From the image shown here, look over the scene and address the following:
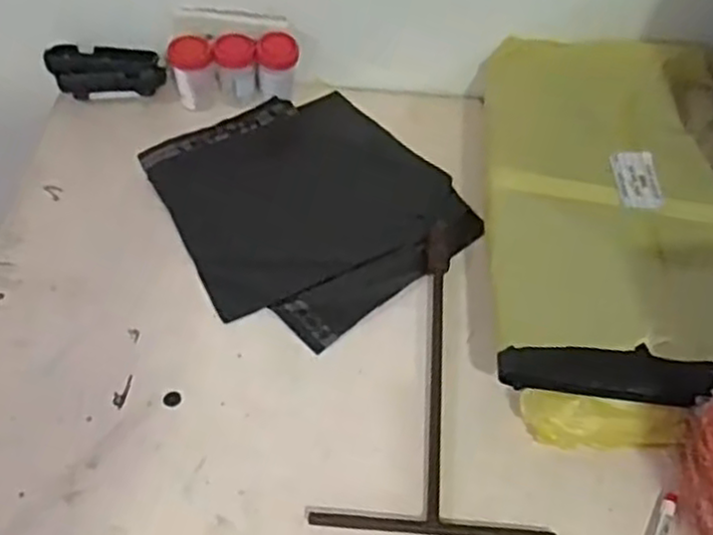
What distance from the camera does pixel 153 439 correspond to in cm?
58.4

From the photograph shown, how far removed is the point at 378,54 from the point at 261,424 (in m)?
0.465

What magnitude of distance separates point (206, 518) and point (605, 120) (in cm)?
53.5

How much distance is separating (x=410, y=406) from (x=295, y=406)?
0.310ft

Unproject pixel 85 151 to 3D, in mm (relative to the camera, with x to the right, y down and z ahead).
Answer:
(-275, -117, 780)

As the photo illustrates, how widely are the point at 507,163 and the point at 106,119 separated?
42.3 cm

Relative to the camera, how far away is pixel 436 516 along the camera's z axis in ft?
1.777

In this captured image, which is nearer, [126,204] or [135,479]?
[135,479]

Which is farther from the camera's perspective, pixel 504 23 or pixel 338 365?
pixel 504 23

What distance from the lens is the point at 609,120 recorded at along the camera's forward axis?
74.9cm

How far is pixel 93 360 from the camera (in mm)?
626

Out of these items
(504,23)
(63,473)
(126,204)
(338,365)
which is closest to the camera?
(63,473)

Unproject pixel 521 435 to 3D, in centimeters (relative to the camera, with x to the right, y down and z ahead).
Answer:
(13.4, 13.6, 58.9)

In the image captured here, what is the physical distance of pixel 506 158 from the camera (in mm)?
729

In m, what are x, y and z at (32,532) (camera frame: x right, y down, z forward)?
(-0.231, 0.190, 0.532)

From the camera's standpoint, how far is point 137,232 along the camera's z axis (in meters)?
0.719

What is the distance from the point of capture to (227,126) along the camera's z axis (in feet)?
2.661

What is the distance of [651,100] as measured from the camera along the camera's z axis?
2.482 feet

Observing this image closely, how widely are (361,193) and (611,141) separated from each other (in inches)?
10.06

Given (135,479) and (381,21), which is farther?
(381,21)

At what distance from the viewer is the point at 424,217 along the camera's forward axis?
0.735 m

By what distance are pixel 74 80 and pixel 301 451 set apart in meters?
0.477

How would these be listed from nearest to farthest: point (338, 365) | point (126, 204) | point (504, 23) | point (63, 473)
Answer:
point (63, 473) → point (338, 365) → point (126, 204) → point (504, 23)
